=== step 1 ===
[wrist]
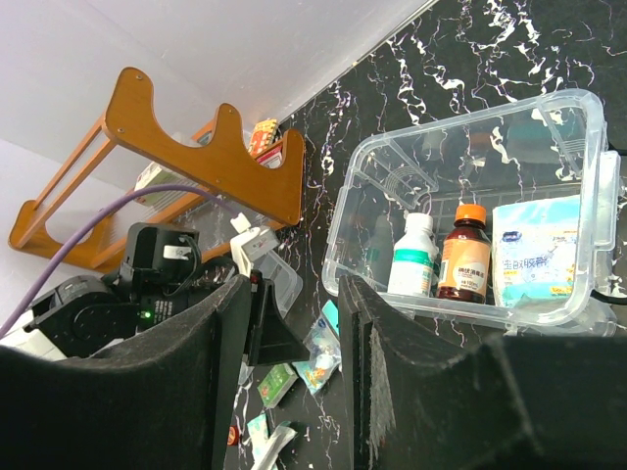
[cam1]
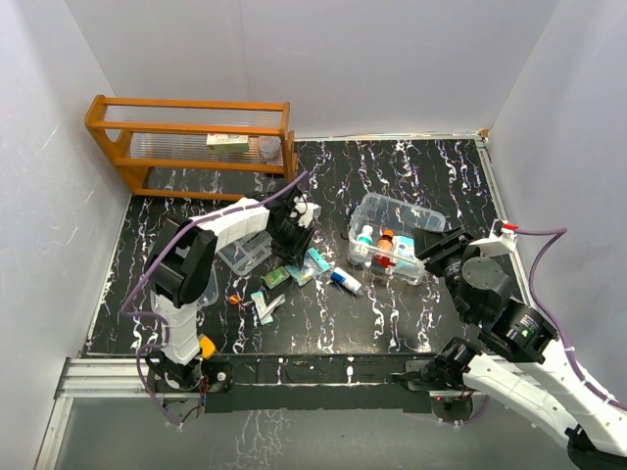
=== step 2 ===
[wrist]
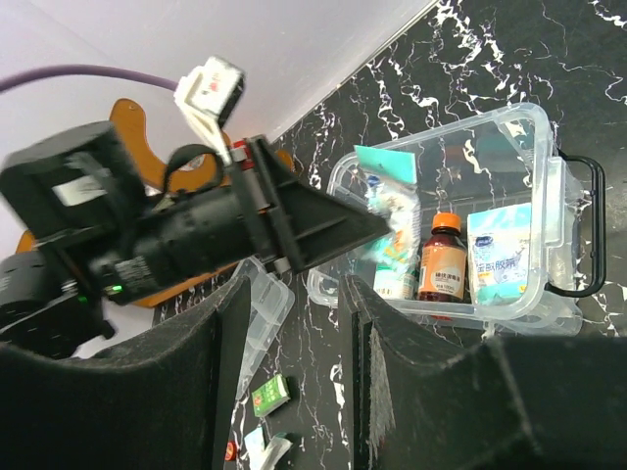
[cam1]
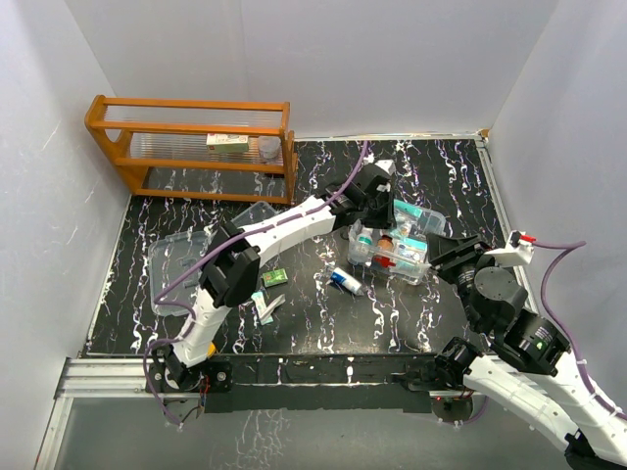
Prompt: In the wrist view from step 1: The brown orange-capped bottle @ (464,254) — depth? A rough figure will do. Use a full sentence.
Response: The z-distance from the camera to the brown orange-capped bottle @ (464,254) is 14 in.

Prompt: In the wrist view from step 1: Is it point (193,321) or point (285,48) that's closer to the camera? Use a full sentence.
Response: Between point (193,321) and point (285,48), the one that comes first in depth is point (193,321).

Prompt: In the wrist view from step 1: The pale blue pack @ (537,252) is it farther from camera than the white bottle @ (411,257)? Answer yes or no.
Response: no

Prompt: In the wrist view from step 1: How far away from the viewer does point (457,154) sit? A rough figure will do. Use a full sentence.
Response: The depth of point (457,154) is 14 in.

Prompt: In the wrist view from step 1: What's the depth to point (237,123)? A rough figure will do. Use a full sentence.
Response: Seen from the camera, point (237,123) lies at a depth of 23 in.

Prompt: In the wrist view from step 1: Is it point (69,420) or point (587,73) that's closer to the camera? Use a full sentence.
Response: Comparing point (69,420) and point (587,73), the smaller distance from the camera belongs to point (69,420).

